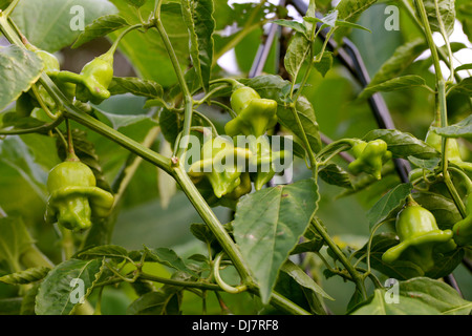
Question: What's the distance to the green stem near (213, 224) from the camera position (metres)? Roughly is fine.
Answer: 0.50 m

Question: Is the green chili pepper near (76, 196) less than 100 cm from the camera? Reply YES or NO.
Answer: YES

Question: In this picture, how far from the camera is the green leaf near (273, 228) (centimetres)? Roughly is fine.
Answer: 46 cm

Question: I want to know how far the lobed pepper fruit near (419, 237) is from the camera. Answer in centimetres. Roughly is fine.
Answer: 52 cm

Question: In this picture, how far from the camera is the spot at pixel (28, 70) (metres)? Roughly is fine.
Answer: 0.49 m

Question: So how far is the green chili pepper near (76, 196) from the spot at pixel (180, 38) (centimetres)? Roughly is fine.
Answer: 24 cm

